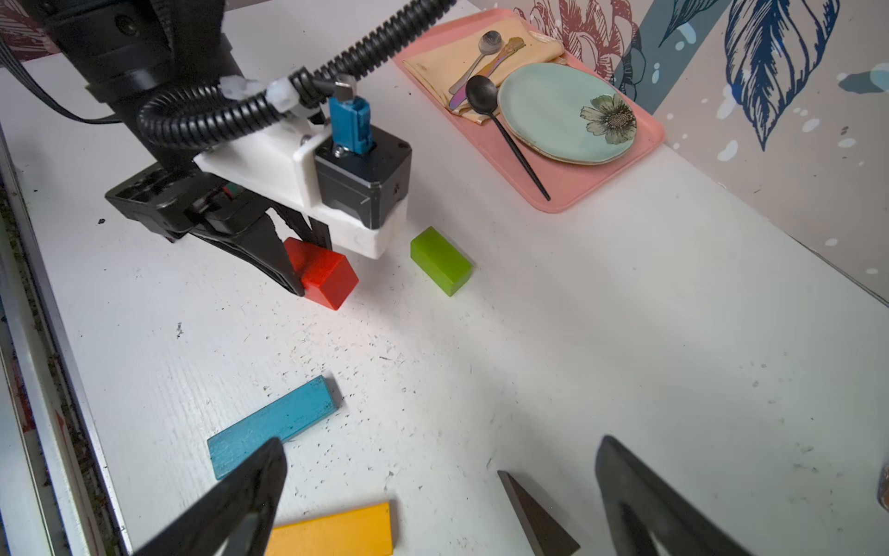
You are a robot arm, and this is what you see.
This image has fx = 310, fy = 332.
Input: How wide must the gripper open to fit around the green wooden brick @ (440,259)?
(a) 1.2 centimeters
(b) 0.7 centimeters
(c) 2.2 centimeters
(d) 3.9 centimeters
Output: d
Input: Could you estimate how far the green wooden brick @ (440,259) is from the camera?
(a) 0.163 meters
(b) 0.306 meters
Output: b
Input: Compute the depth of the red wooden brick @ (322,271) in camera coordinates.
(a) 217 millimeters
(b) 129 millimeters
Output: a
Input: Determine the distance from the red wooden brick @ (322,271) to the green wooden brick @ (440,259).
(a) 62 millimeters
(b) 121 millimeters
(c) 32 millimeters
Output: b
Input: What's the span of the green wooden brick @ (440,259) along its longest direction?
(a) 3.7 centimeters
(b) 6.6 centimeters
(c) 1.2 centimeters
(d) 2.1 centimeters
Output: b
